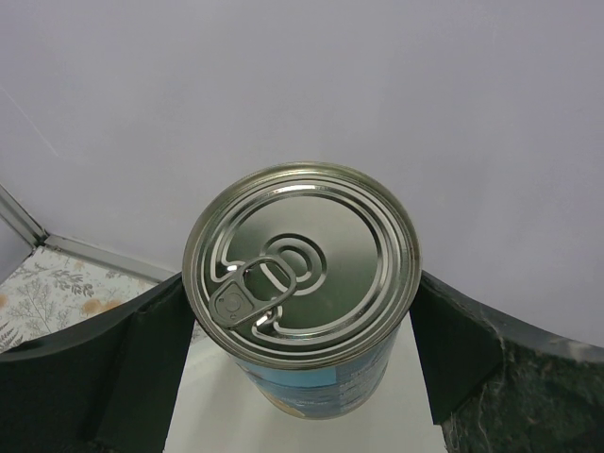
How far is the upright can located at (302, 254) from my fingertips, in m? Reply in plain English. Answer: 0.019 metres from the fingertips.
